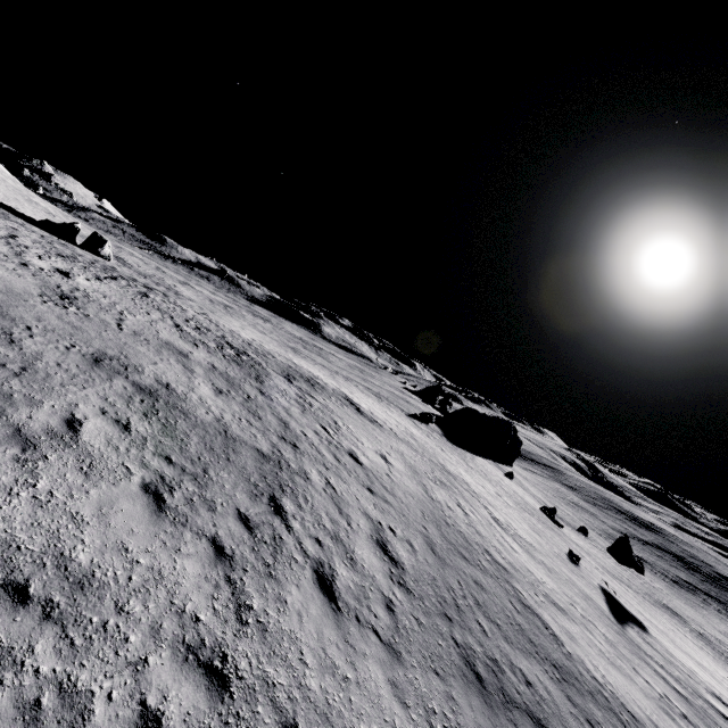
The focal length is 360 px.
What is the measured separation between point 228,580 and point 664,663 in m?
24.2

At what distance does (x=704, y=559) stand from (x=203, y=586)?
108463 mm

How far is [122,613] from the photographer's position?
5.12m

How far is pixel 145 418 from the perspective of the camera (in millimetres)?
9555

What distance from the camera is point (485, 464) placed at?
152ft

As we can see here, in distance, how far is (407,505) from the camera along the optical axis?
14.7 metres

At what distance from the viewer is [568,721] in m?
8.92

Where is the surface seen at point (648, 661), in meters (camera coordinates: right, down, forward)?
(13.39, 13.98, 17.11)

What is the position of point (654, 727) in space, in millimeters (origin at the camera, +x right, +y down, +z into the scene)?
(8939, 11178, 11195)

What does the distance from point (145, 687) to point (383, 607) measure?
547 centimetres

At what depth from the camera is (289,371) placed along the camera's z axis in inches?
1015

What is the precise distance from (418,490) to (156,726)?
45.6 ft

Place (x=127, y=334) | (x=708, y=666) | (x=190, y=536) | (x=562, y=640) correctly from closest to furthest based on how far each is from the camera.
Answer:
1. (x=190, y=536)
2. (x=562, y=640)
3. (x=127, y=334)
4. (x=708, y=666)

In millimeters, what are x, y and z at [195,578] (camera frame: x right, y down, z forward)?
(-2931, 3721, 6316)

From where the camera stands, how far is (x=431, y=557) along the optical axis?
39.4ft

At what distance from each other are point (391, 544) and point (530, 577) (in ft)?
30.2

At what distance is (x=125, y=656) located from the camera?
4.72m

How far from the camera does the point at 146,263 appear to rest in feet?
217

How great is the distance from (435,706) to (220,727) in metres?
4.56

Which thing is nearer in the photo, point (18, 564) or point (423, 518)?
point (18, 564)

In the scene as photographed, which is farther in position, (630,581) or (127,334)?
(630,581)

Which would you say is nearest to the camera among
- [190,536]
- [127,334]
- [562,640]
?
[190,536]

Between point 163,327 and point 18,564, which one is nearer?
point 18,564
